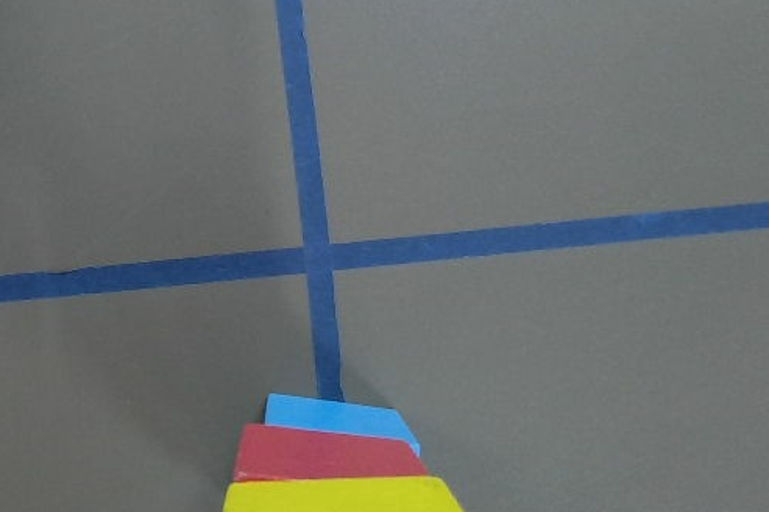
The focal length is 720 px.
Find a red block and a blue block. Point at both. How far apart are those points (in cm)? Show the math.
Red block: pixel (273, 453), depth ≈ 20.5 cm
Blue block: pixel (287, 411), depth ≈ 25.3 cm
Gap in the image plane ≈ 0.4 cm
Depth gap = 25.3 - 20.5 = 4.8 cm
Distance = √(gap in the image plane² + depth gap²) = √(0.4² + 4.8²) = 4.8 cm
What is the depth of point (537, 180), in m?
0.27
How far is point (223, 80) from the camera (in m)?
0.27
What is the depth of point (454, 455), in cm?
27.5
